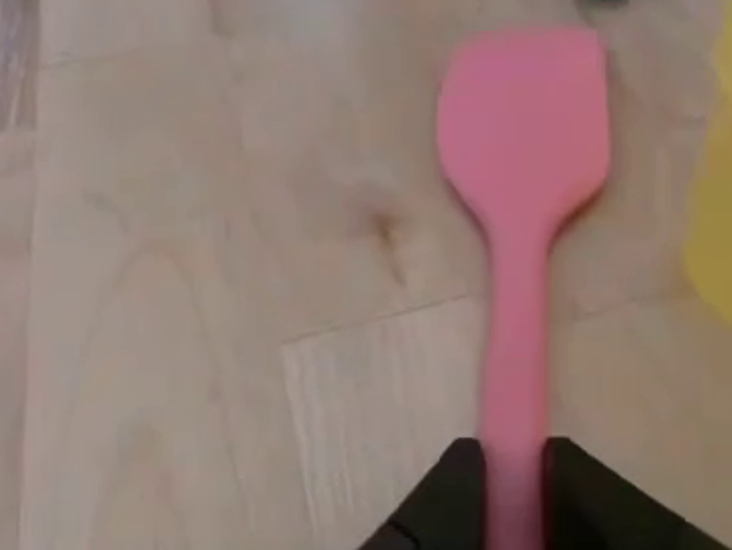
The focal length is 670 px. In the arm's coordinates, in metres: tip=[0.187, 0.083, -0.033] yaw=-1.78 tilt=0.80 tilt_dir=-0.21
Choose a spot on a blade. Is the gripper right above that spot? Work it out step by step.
Blade: at (524, 105)
Spot straight below the gripper: (506, 466)
Gap right in the picture ≈ 0.005 m
Gap up in the picture ≈ 0.068 m
Picture right, in the arm's axes = (cos(yaw), sin(yaw)) = (cos(-1.78), sin(-1.78)) = (-0.208, -0.978)
Picture up, in the arm's axes = (-sin(yaw), cos(yaw)) = (0.978, -0.208)
Move = gap right · picture right + gap up · picture up = 0.005 · (-0.208, -0.978) + 0.068 · (0.978, -0.208) = (0.065, -0.019) m
Goal = tip + move = (0.187, 0.083) + (0.065, -0.019) = (0.252, 0.064) m
Distance to move = √(0.065² + (-0.019)²) = 0.068 m
Lined up (within 0.02 m)? 0.068 ≥ 0.02, so no
